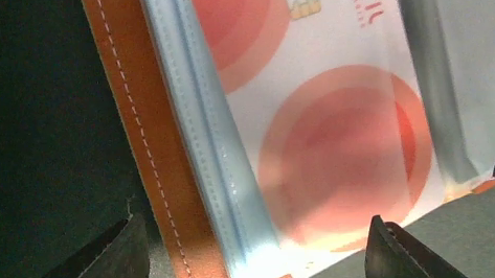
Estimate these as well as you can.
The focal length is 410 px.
Suppose you stand behind the camera facing the same way. Which shoulder, right or left, is the red-and-white credit card @ 328,108 farther from? Left
If the brown leather card holder @ 118,55 were slid sideways to the nearer side edge of the photo, which edge would it reach, left or right? Left
